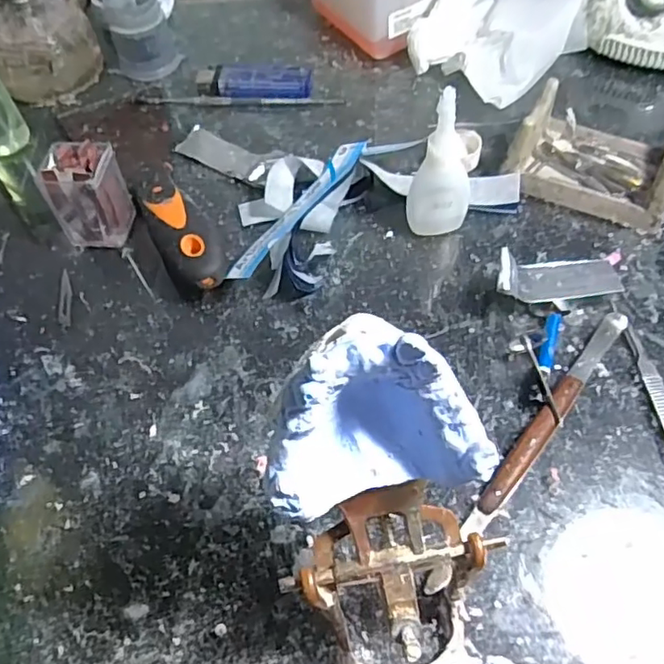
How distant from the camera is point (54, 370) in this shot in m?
0.324

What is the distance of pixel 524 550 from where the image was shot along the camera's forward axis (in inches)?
10.12

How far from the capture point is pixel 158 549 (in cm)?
26.8

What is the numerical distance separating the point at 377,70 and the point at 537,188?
0.164 metres

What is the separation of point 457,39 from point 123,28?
0.776 feet

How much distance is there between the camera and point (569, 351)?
12.21 inches

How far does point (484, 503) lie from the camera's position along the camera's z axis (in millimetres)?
263

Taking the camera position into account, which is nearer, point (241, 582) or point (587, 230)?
point (241, 582)

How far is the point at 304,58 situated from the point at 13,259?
0.252m

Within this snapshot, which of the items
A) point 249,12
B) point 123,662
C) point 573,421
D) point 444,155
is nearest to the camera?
point 123,662

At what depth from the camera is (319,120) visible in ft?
1.392

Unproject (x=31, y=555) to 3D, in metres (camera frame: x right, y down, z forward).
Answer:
(-0.133, 0.099, 0.271)

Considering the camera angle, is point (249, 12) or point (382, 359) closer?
point (382, 359)

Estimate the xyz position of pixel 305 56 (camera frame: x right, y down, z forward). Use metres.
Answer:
(-0.020, -0.208, 0.465)

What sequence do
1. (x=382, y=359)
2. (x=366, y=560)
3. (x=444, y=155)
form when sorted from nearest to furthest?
(x=382, y=359) < (x=366, y=560) < (x=444, y=155)

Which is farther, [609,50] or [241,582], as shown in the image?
[609,50]

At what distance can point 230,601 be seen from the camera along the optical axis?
25.6 centimetres

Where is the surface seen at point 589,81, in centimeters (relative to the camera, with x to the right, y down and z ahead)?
(18.7, -18.1, 43.7)

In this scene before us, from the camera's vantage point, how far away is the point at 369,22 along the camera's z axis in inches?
17.09

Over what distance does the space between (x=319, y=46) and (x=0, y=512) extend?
384 millimetres

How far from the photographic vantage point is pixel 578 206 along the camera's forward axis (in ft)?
1.187

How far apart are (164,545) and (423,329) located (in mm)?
166

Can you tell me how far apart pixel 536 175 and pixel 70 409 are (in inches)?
11.72
